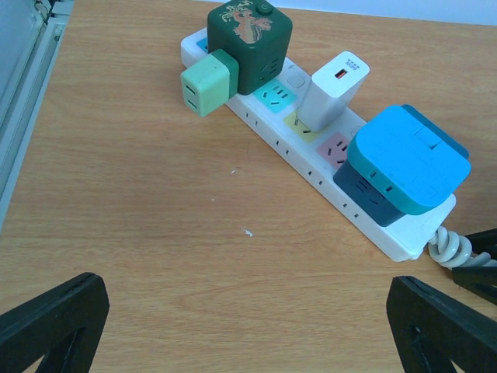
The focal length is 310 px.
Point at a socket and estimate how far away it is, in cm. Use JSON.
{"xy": [311, 180], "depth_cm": 28.2}
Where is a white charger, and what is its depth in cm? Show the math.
Location: (332, 89)
Edges: (307, 125), (353, 54)
Size in pixels = sqrt((353 - 307)^2 + (125 - 54)^2) = 85 px
Real size ≈ 7.0 cm
Depth = focal length * real size / size in pixels = 310 * 7.0 / 85 = 25.5 cm
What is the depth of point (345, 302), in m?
0.25
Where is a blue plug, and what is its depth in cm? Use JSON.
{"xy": [408, 159], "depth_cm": 18.6}
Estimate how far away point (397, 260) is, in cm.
25.9
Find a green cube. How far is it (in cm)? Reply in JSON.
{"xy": [248, 43], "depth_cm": 23.8}
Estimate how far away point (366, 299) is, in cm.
25.0
